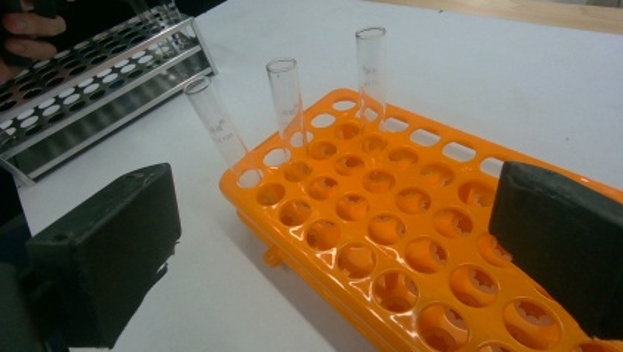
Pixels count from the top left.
Q1. Tell me which of the orange rack located at [371, 216] and the metal rack located at [72, 99] sits nearer to the lens.
A1. orange rack

Q2. Estimate the distance between the camera and the test tube located at [282, 69]. Report lengths in centimetres. Roughly is fine. Just the number.
A2. 15

